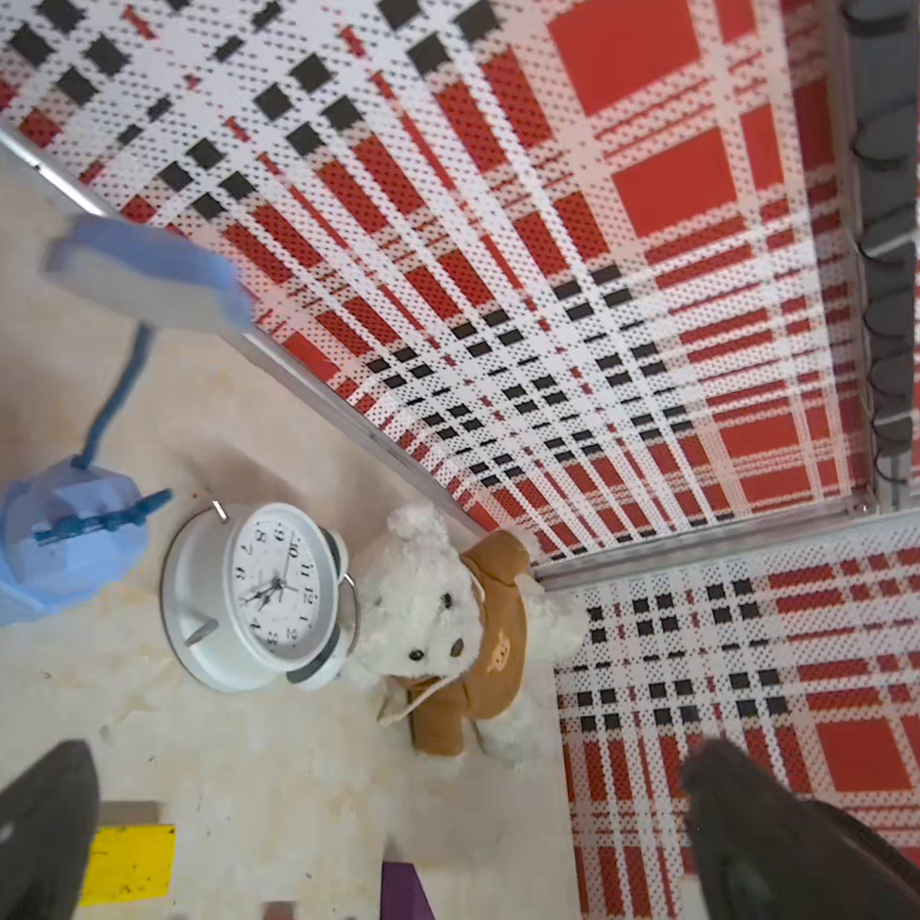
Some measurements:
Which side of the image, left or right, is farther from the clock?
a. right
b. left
a. right
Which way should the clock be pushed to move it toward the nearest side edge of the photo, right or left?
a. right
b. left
b. left
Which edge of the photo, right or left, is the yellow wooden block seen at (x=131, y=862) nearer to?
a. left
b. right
a. left
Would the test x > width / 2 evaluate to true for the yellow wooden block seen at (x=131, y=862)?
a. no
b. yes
a. no
